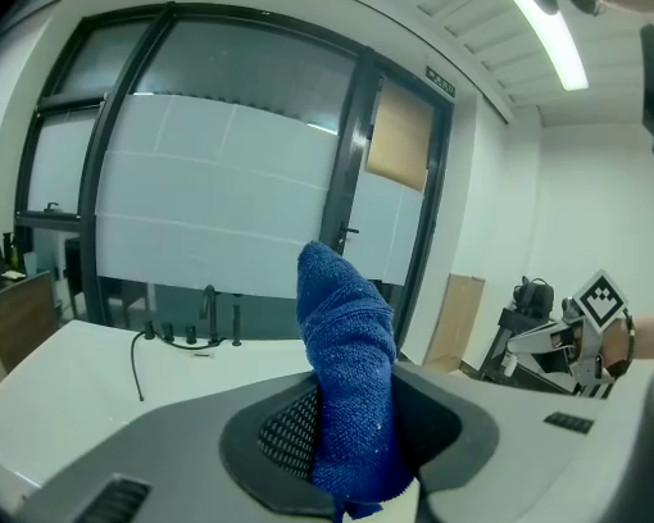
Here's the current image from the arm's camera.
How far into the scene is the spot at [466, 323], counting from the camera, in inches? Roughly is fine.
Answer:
57 inches.
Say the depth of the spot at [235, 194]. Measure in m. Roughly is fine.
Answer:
1.09 meters.
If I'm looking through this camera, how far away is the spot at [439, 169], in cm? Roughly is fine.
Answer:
142 centimeters.
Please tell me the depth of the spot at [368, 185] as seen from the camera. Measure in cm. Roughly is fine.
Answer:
129 centimeters.
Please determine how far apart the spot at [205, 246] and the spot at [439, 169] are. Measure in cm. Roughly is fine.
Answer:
183 centimeters.
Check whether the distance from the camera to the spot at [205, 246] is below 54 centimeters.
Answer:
No.
